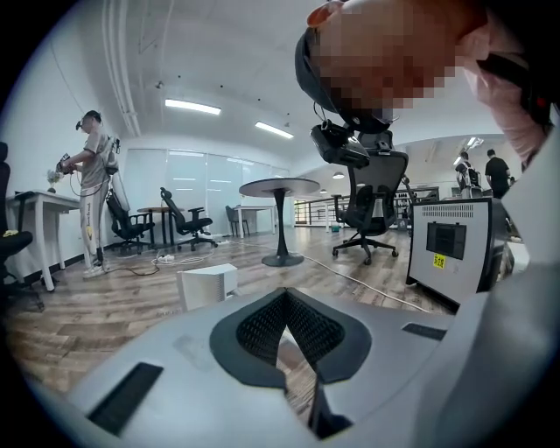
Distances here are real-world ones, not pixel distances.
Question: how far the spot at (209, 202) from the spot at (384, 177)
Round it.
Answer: 12 ft

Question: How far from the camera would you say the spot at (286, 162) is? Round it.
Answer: 17 ft

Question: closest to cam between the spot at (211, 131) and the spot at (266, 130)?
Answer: the spot at (211, 131)

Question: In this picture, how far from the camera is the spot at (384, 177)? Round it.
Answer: 3 ft

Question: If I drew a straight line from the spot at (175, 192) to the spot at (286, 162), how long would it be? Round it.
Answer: 14 ft

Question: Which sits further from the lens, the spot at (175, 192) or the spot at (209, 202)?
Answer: the spot at (209, 202)

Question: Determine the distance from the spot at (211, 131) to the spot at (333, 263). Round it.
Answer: 15 ft

